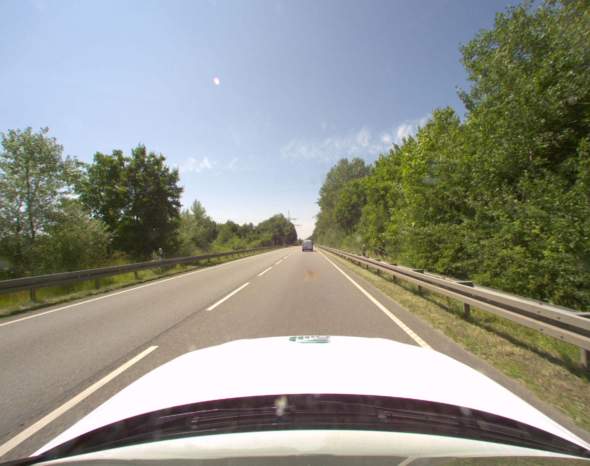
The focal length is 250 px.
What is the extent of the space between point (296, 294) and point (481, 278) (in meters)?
4.94

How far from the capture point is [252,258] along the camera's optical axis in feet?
81.7

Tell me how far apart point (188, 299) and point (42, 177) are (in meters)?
10.2

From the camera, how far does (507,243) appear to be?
619 centimetres

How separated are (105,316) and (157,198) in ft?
48.3

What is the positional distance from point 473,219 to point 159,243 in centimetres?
1952

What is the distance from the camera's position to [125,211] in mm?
17215

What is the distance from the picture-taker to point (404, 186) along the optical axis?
10228 mm

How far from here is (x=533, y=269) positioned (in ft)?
18.0

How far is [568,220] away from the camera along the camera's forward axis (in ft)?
15.0

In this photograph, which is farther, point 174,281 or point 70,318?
point 174,281

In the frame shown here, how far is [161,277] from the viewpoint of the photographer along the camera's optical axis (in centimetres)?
1162

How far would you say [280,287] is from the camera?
28.0 feet

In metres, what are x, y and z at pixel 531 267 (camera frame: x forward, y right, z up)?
(5.23, 5.11, -0.74)

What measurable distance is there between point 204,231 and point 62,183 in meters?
18.7

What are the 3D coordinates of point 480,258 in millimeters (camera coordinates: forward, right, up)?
(6549, 4976, -666)

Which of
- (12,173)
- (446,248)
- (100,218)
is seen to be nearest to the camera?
(446,248)

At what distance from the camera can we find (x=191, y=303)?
260 inches

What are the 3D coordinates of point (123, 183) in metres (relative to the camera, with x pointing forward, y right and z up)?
(17.29, -11.22, 3.16)

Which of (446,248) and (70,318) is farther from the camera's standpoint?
(446,248)

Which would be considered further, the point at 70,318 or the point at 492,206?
the point at 492,206

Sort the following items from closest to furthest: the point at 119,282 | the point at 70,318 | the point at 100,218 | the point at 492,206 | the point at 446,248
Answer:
the point at 70,318
the point at 492,206
the point at 446,248
the point at 119,282
the point at 100,218

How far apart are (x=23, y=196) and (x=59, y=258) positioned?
10.6 feet
